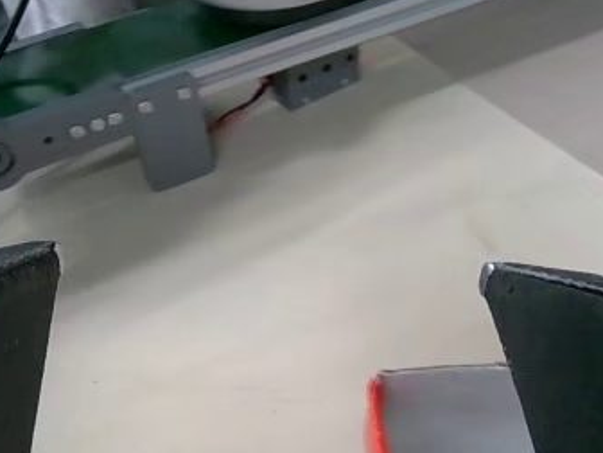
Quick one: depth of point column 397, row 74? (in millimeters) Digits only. 474
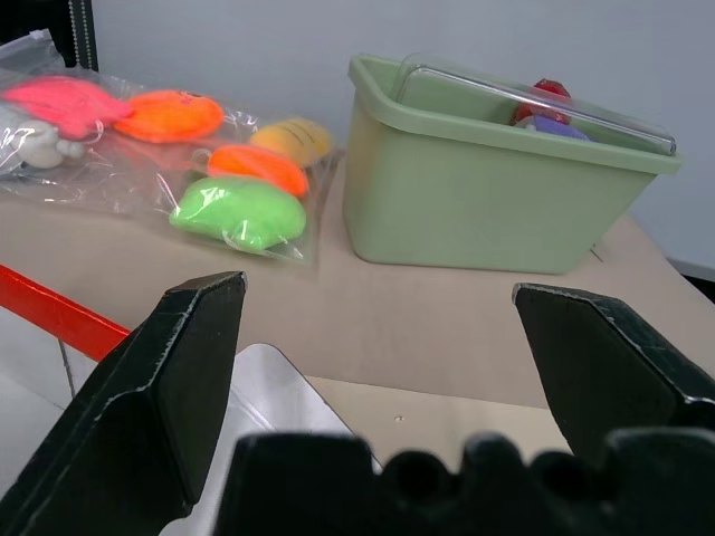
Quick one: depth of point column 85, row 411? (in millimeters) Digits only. 55
